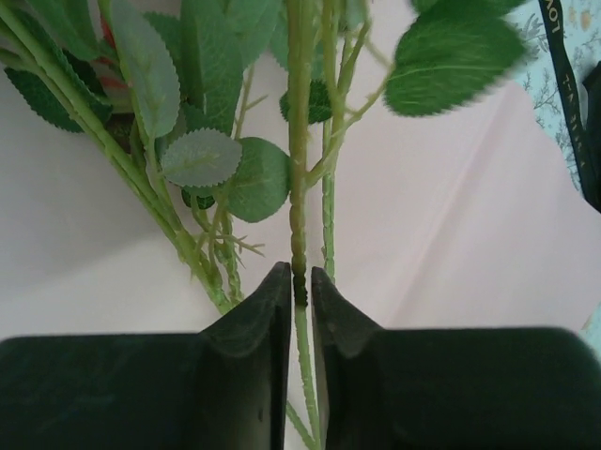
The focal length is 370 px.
Estimate the distance from the camera to the narrow ribbon at (568, 84). Give it in centimeters. Roughly is fine. Reply in plain English.

It's 34 centimetres away.

Quick check: how far is point (284, 140) from the flowers at (299, 169)? Give it in centimeters. Roughly is fine. Reply in plain English.

The distance is about 7 centimetres.

Which has more distance from the camera: point (284, 140) or the flowers at (299, 169)? Reply in plain English.

Point (284, 140) is farther.

Given point (182, 231) and point (516, 221), return the one farther from the camera. Reply in plain English.

Point (516, 221) is deeper.

If you stretched a string from point (182, 231) straight to the narrow ribbon at (568, 84), how long would it be? Give it in centimeters. Roughly is fine. Reply in plain English.

Just about 38 centimetres.

Of point (375, 130) and point (231, 398), which has the smaller depth? Reply in plain English.

Pretty sure it's point (231, 398).

Estimate the camera's range to point (508, 87). Give it in centimeters. Roughly is fine. Reply in plain English.

Close to 29 centimetres.

Tell me the distance between the camera and point (179, 324). Give it in centimeters. Roughly is fine. Reply in plain English.

Close to 17 centimetres.

